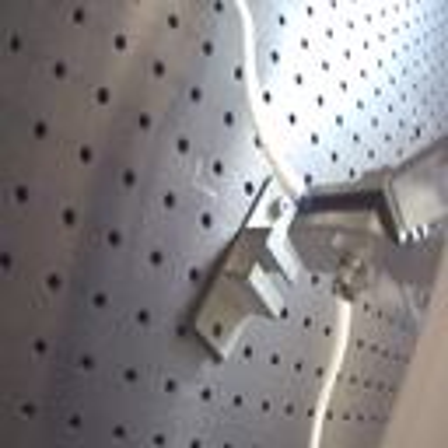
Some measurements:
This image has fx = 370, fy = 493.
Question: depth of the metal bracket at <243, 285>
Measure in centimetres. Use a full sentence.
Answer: Seen from the camera, the metal bracket at <243, 285> lies at a depth of 20.0 cm.

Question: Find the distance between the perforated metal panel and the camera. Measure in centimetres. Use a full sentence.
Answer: The distance between the lens and the perforated metal panel is 18.3 cm.

